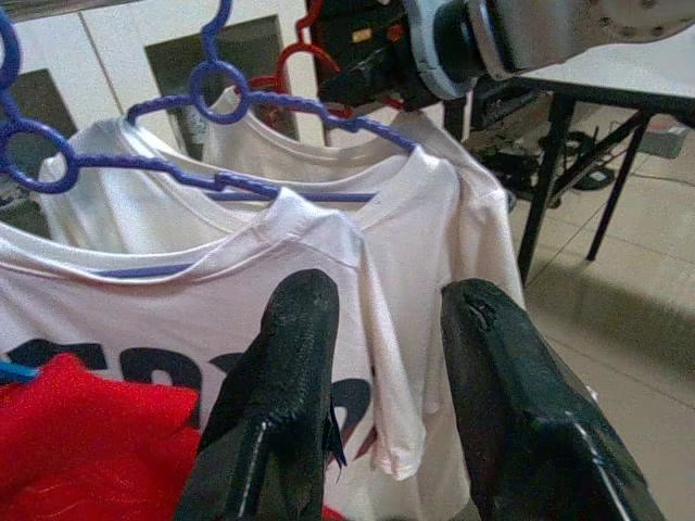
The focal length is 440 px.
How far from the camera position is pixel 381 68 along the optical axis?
0.911 feet

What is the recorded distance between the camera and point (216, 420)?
0.065 metres

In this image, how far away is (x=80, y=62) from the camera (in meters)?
0.561

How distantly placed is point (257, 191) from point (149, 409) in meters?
0.144

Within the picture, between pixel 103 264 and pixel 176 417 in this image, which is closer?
pixel 176 417

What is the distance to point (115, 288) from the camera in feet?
0.858

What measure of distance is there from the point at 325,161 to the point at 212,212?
0.095m

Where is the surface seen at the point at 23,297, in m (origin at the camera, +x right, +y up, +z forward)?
(-0.192, -0.024, 0.256)

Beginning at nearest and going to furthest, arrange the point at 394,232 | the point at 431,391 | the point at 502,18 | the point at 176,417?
the point at 176,417 < the point at 502,18 < the point at 394,232 < the point at 431,391

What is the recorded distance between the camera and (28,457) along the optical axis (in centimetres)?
14.9

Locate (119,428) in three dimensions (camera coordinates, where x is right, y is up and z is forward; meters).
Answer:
(-0.082, -0.061, 0.156)

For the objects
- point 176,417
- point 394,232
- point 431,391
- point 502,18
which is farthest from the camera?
point 431,391

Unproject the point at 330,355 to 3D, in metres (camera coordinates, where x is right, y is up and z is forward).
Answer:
(-0.004, -0.018, 0.080)

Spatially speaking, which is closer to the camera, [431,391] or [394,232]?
[394,232]

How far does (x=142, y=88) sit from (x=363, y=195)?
482 mm

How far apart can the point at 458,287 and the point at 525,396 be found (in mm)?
32

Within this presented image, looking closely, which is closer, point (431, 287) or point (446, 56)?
point (446, 56)

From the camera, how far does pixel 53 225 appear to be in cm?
27.6

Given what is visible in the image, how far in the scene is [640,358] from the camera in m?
0.992

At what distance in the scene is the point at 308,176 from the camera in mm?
350

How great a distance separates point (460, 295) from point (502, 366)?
2.2 cm

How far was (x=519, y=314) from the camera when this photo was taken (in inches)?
3.09

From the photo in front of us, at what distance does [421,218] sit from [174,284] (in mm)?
179
